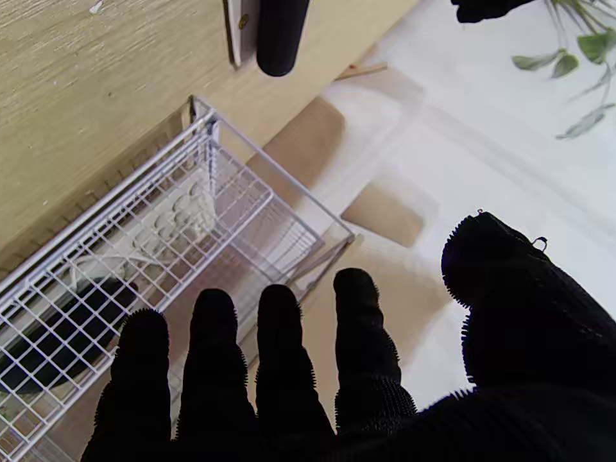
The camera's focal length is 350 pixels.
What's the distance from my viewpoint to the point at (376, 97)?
65.7 cm
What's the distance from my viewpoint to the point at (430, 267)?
57.3 cm
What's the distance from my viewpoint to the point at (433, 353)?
53.0 cm
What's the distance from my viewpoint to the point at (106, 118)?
21.9 cm
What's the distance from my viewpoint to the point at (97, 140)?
22.5 cm
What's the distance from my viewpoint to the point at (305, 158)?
57.8 cm
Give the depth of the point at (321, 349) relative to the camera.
49.3 cm
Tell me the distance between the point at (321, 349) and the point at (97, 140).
38.2 cm
